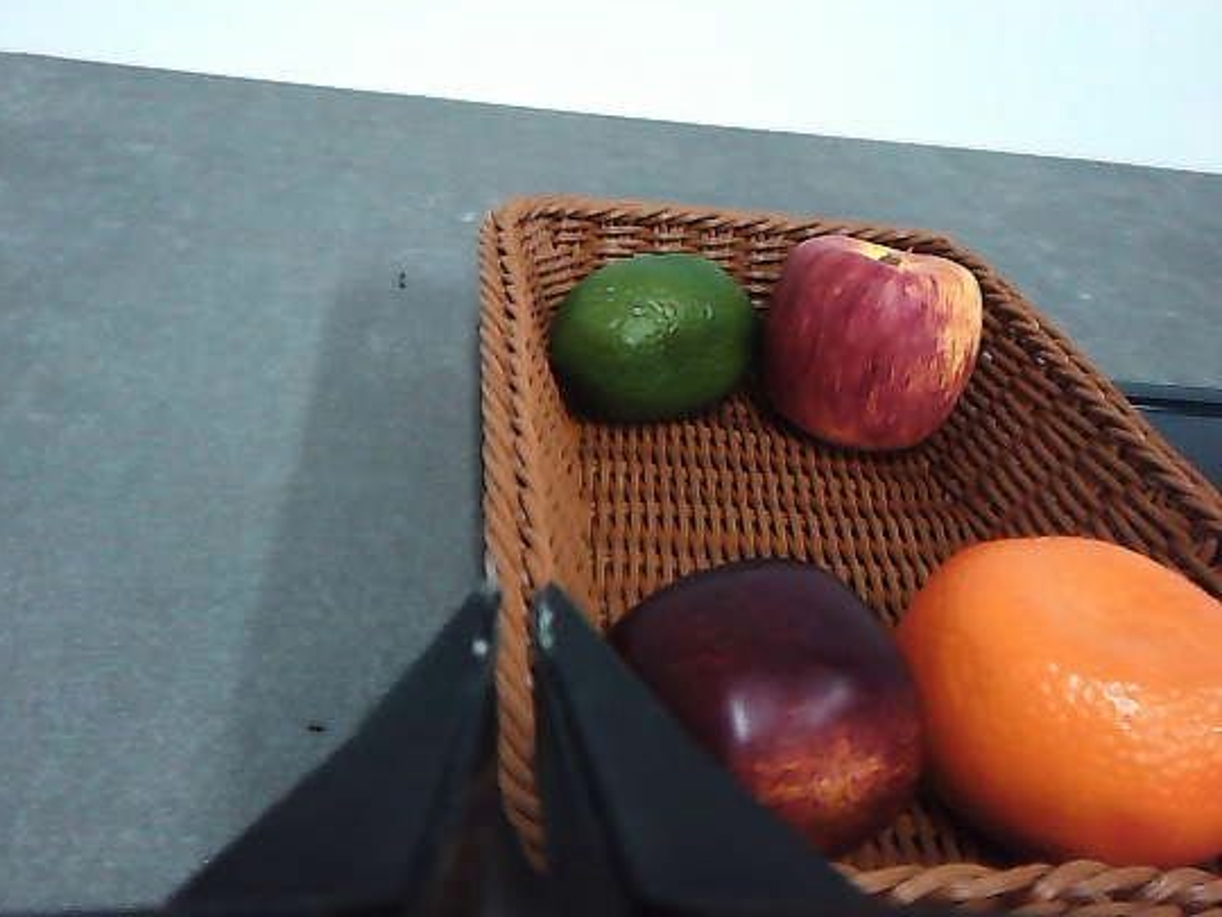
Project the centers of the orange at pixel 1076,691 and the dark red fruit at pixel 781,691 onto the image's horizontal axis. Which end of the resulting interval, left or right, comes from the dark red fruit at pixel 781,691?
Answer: left
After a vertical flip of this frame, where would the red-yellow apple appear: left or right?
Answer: right
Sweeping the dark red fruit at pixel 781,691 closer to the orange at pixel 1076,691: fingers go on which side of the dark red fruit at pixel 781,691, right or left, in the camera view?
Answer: left
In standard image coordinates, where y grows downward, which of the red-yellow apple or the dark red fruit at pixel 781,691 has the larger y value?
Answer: the dark red fruit
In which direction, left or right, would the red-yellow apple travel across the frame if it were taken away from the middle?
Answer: right
